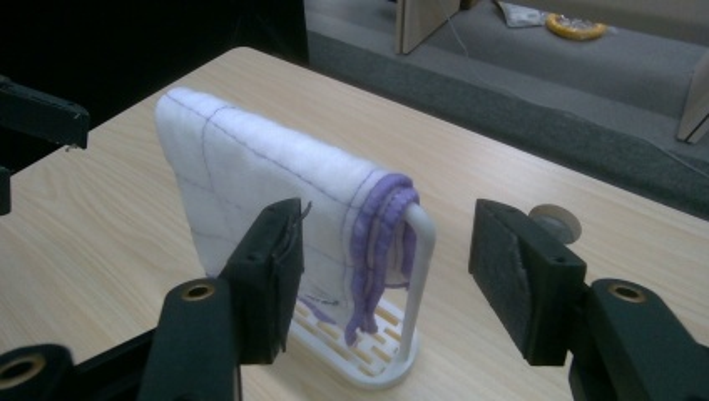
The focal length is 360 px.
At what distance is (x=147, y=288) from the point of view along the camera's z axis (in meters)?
0.335

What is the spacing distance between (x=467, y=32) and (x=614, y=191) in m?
1.680

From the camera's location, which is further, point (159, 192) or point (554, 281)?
point (159, 192)

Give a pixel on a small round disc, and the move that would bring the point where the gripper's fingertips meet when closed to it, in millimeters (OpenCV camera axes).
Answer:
(555, 221), offset (194, 15, 251)

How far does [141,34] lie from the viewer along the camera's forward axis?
1102 millimetres

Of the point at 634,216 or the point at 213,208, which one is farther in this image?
the point at 634,216

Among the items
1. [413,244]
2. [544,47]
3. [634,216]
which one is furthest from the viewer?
[544,47]

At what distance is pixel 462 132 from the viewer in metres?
0.447

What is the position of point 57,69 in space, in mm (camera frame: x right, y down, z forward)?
(-797, -353, 972)

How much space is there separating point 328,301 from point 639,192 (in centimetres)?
131.8

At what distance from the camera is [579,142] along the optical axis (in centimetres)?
129.6

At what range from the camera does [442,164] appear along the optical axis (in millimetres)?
415

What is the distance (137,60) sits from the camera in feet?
3.718

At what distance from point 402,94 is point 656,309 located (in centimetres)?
153.9

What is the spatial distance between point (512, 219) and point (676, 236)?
0.370m

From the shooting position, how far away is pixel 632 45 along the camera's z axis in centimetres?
167.2

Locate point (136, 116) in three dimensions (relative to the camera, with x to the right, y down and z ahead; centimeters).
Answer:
(-30.2, -11.7, 50.1)

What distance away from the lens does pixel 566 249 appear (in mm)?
72
